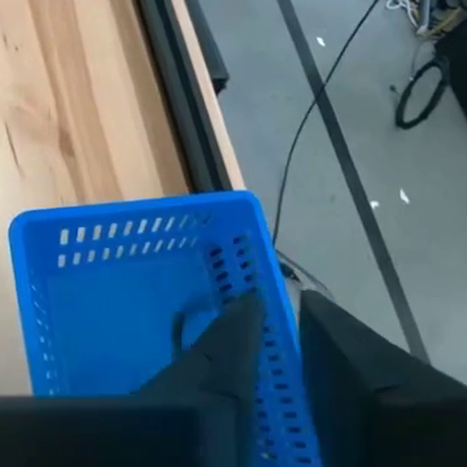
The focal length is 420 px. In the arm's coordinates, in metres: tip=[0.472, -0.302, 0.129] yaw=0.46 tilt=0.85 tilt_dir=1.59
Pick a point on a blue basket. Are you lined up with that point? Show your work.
Blue basket: at (121, 263)
Going straight down, the gripper lands at: (151, 357)
Error right in the image ≈ -0.021 m
Error up in the image ≈ 0.046 m
Image right, in the arm's axes = (cos(yaw), sin(yaw)) = (cos(0.46), sin(0.46)) = (0.896, 0.444)
Image up, in the arm's axes = (-sin(yaw), cos(yaw)) = (-0.444, 0.896)
Move = error right · image right + error up · image up = -0.021 · (0.896, 0.444) + 0.046 · (-0.444, 0.896) = (-0.039, 0.032) m
Target = tip + move = (0.472, -0.302) + (-0.039, 0.032) = (0.433, -0.270) m
Distance to move = √((-0.039)² + 0.032²) = 0.050 m
Lined up (within 0.02 m)? 0.050 ≥ 0.02, so no
